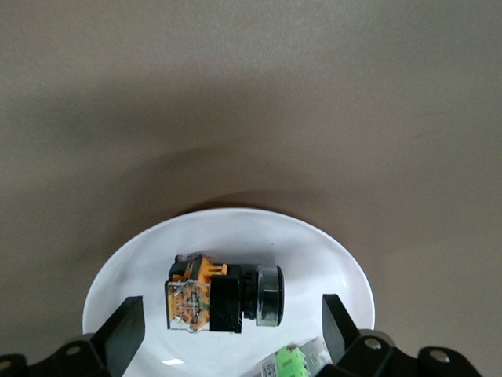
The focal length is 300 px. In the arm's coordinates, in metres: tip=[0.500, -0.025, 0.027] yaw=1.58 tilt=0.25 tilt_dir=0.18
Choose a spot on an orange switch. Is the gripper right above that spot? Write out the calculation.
Orange switch: at (223, 298)
Spot straight below the gripper: (232, 294)
Offset right in the picture ≈ -0.005 m
Offset up in the picture ≈ -0.002 m
Picture right, in the arm's axes = (cos(yaw), sin(yaw)) = (cos(1.58), sin(1.58)) = (-0.009, 1.000)
Picture up, in the arm's axes = (-sin(yaw), cos(yaw)) = (-1.000, -0.009)
Move = offset right × picture right + offset up × picture up = -0.005 × (-0.009, 1.000) + (-0.002) × (-1.000, -0.009) = (0.002, -0.005) m
Goal = tip + move = (0.500, -0.025) + (0.002, -0.005) = (0.502, -0.030) m
Distance to move = √(0.002² + (-0.005)²) = 0.005 m
Lined up (within 0.02 m)? 0.005 < 0.02, so yes
